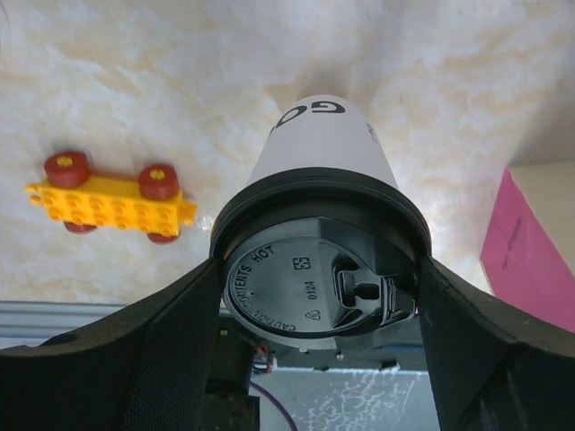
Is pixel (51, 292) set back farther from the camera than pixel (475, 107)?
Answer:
yes
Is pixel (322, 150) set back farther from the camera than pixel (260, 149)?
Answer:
no
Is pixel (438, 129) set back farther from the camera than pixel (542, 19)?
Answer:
yes
